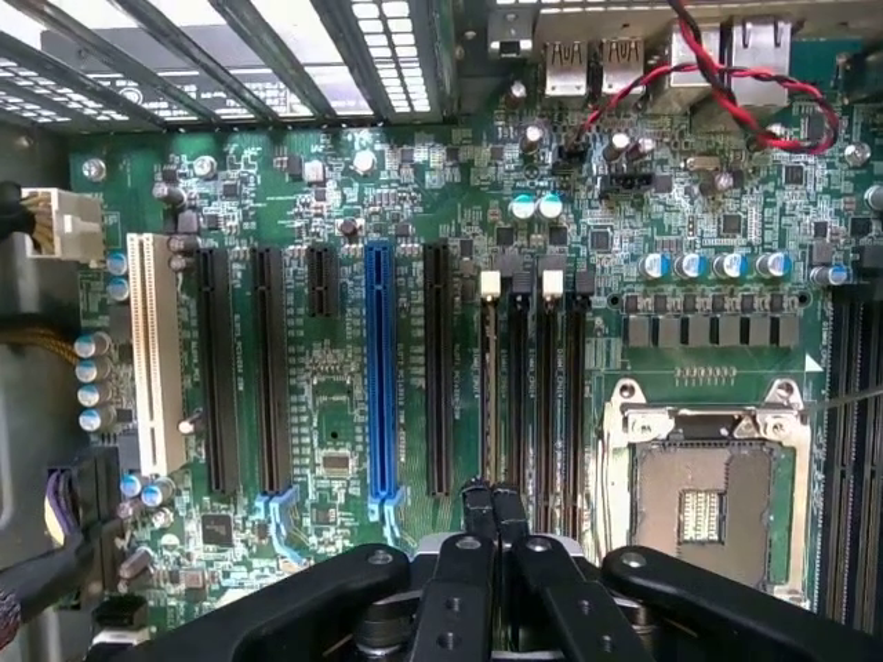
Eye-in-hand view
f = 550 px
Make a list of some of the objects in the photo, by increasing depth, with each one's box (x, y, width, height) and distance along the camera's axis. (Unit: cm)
- cylindrical capacitor: [602, 132, 29, 31], 17.8 cm
- cylindrical capacitor: [755, 251, 36, 28], 18.2 cm
- cylindrical capacitor: [712, 252, 33, 28], 18.2 cm
- cylindrical capacitor: [673, 252, 32, 28], 18.3 cm
- cylindrical capacitor: [810, 265, 40, 22], 18.3 cm
- cylindrical capacitor: [537, 193, 26, 28], 18.3 cm
- cylindrical capacitor: [509, 194, 26, 27], 18.4 cm
- cylindrical capacitor: [637, 252, 34, 28], 18.4 cm
- cylindrical capacitor: [864, 185, 19, 27], 18.4 cm
- black memory slot: [424, 241, 30, 254], 18.8 cm
- cylindrical capacitor: [152, 182, 33, 25], 18.9 cm
- white PCI slot: [127, 233, 59, 243], 18.9 cm
- black expansion slot: [252, 247, 40, 245], 19.1 cm
- blue expansion slot: [364, 241, 36, 290], 19.3 cm
- cylindrical capacitor: [73, 331, 39, 28], 19.5 cm
- cylindrical capacitor: [77, 382, 35, 26], 19.7 cm
- cylindrical capacitor: [75, 356, 37, 27], 19.7 cm
- black expansion slot: [197, 248, 43, 246], 19.7 cm
- cylindrical capacitor: [79, 405, 37, 28], 19.8 cm
- cylindrical capacitor: [141, 477, 34, 31], 20.2 cm

